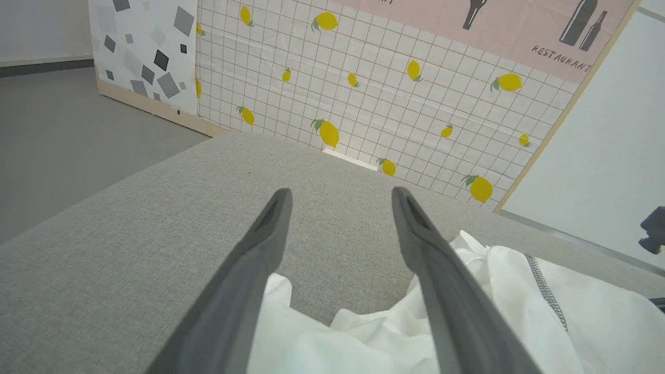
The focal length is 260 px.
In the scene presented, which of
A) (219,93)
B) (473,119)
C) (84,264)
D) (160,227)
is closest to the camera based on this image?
(84,264)

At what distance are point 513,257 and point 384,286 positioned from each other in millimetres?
124

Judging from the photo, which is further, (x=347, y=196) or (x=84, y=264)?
(x=347, y=196)

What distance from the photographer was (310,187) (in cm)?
34.6

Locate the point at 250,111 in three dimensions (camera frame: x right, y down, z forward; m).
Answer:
(-0.326, -0.262, 1.008)

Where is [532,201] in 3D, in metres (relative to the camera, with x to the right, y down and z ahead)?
(0.830, 0.101, 1.031)

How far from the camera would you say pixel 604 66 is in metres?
0.764

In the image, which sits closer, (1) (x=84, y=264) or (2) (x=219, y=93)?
(1) (x=84, y=264)

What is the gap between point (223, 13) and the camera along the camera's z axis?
86.2 cm

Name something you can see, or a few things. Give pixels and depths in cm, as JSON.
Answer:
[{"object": "lemon-patterned grid wall", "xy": [389, 93], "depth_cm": 85.1}]

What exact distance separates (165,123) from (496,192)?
138.3 centimetres

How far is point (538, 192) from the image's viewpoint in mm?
1007

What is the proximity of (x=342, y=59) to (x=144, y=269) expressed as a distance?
0.812 m

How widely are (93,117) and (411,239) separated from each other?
139.8 centimetres

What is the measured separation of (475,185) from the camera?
0.915 metres

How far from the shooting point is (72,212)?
236mm

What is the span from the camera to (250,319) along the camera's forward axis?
0.067 meters

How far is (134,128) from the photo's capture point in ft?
3.345
